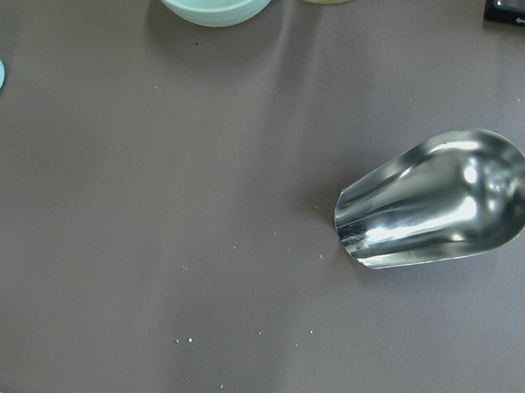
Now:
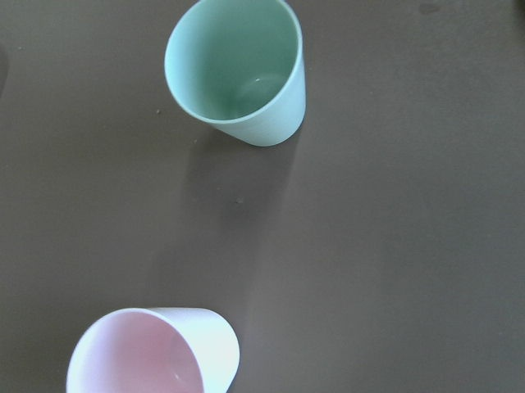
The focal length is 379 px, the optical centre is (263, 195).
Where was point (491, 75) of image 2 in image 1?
[117, 66]
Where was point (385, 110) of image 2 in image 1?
[51, 85]
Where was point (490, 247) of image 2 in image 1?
[99, 174]
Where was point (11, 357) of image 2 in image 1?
out of view
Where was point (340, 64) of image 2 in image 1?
[28, 52]
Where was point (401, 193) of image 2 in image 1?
[52, 140]
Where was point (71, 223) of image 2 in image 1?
out of view
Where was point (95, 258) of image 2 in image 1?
out of view
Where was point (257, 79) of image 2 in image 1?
out of view
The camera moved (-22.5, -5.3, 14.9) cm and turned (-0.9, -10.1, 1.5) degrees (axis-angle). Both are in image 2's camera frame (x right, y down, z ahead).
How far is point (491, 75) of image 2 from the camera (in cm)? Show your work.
In image 1: (117, 66)
Lens distortion: small
Corrected for the turn = (117, 66) rotated by (0.9, 10.1, -1.5) degrees = (186, 69)
Disparity in x = 186 − 491 = -305 px
Pixels from centre = 186 − 263 = -77 px
Depth = (focal length × move right − pixels from centre × move ahead) / disparity = (379 × (-22.5) − (-77) × 14.9) / (-305) = (-8527.5 − (-1147.3)) / (-305) = -7380.2 / (-305) = 24.2 cm
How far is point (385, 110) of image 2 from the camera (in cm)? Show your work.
In image 1: (51, 85)
Lens distortion: small
Corrected for the turn = (51, 85) rotated by (0.9, 10.1, -1.5) degrees = (128, 92)
Disparity in x = 128 − 385 = -257 px
Pixels from centre = 128 − 263 = -135 px
Depth = (focal length × move right − pixels from centre × move ahead) / disparity = (379 × (-22.5) − (-135) × 14.9) / (-257) = (-8527.5 − (-2011.5)) / (-257) = -6516 / (-257) = 25.4 cm
